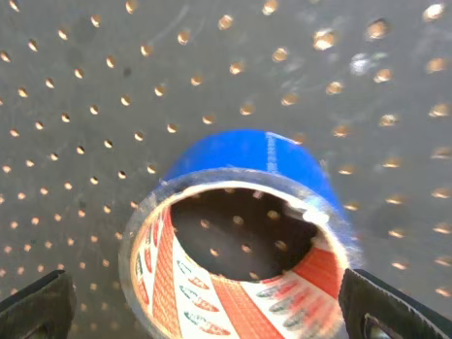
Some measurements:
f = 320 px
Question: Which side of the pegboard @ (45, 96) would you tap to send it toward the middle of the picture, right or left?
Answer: Left.

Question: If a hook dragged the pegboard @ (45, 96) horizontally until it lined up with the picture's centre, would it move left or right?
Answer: Right.

